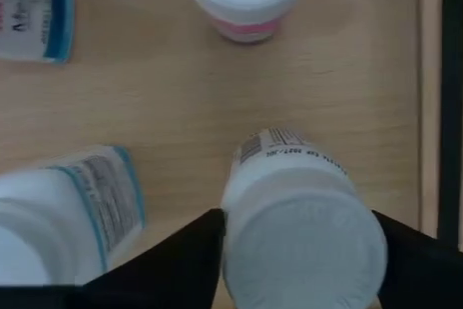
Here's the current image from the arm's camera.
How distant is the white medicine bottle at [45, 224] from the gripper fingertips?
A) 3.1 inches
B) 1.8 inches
A
